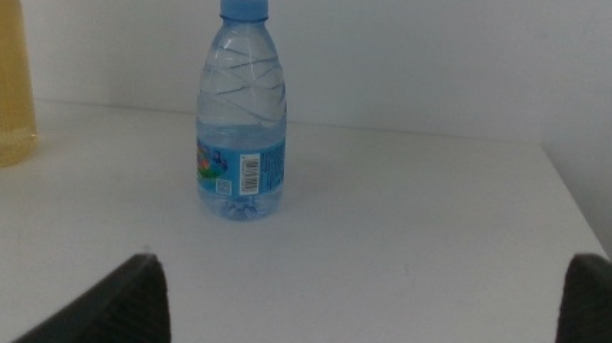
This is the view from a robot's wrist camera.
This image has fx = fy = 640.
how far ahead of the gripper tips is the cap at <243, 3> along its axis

around 32.5 cm

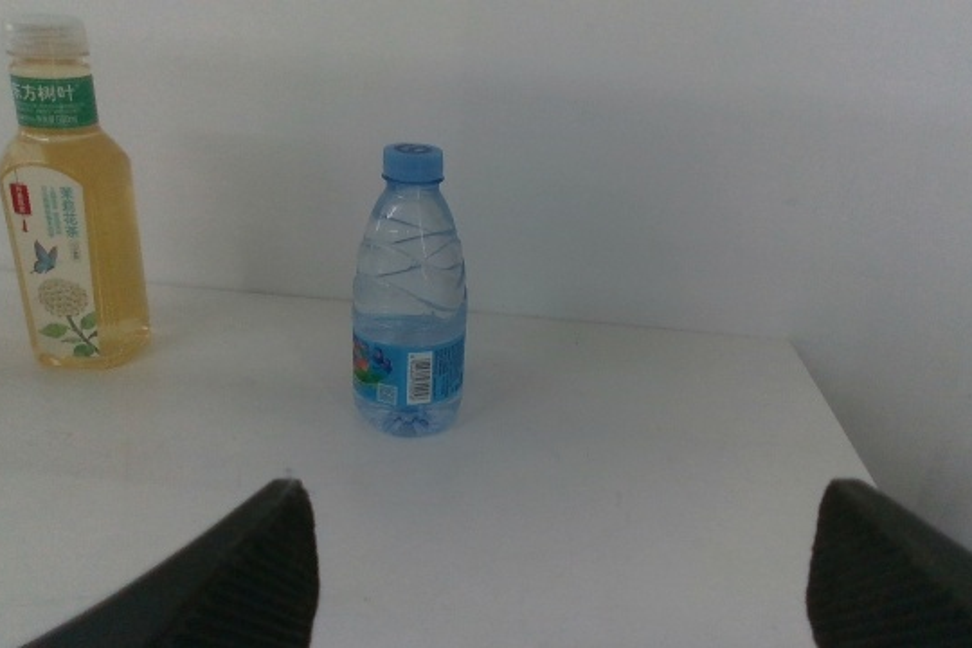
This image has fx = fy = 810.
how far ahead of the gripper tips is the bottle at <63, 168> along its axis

around 36.0 cm

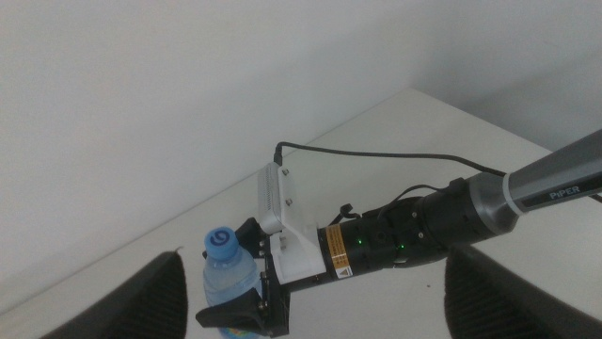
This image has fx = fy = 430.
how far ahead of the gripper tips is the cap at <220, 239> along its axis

around 26.8 cm

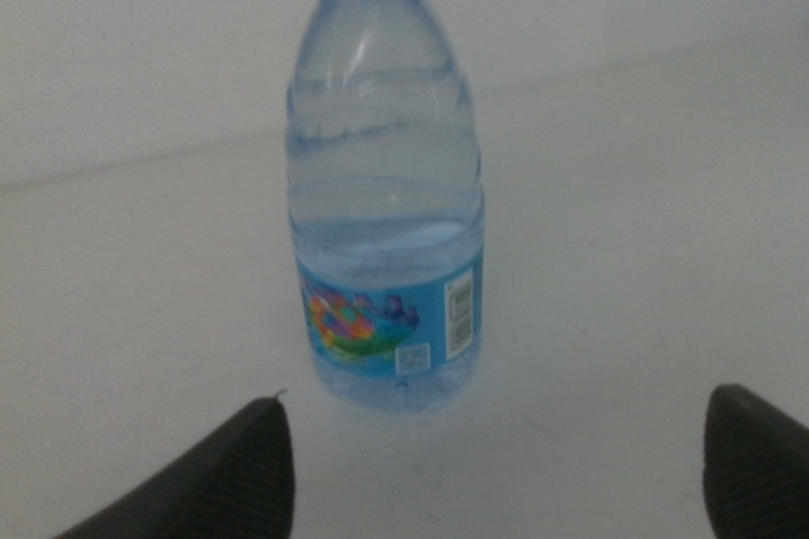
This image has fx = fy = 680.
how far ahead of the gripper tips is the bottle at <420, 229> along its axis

around 10.2 cm

